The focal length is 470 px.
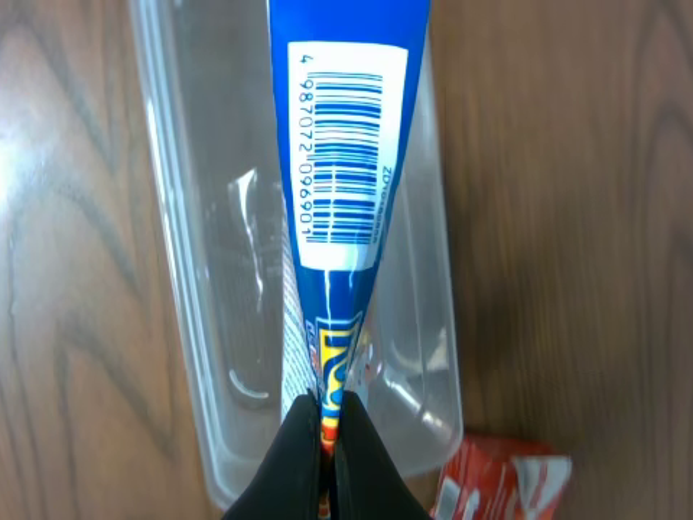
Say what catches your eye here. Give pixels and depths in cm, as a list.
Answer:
- blue-and-white box (345,145): 7.8 cm

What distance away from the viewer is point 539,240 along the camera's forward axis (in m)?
0.366

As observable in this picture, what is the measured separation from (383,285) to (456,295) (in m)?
0.059

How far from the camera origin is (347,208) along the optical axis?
79 millimetres

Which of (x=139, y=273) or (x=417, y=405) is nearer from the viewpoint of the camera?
(x=139, y=273)

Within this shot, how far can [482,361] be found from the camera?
361 mm

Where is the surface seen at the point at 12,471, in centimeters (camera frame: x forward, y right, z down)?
(27.8, -20.6, 13.1)

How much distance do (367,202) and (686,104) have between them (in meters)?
0.433

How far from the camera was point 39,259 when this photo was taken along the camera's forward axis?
273 mm

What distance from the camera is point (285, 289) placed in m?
0.310

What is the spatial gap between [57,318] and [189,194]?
111 mm

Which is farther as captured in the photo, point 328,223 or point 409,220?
point 409,220

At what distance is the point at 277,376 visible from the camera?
1.045 ft

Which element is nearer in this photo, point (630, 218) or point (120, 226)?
point (120, 226)

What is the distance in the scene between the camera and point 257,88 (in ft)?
0.985

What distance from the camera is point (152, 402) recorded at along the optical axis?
297mm

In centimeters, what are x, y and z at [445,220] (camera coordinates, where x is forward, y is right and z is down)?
(34.3, 7.1, -2.9)

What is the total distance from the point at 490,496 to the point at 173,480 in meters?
0.216
